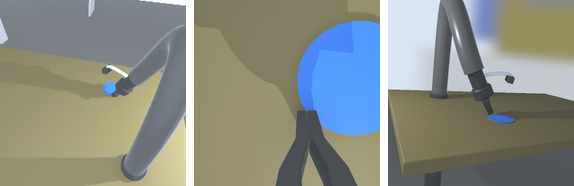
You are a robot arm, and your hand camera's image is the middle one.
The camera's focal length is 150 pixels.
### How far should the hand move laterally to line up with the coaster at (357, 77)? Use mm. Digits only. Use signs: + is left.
-40

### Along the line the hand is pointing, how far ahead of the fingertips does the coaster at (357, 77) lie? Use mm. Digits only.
15

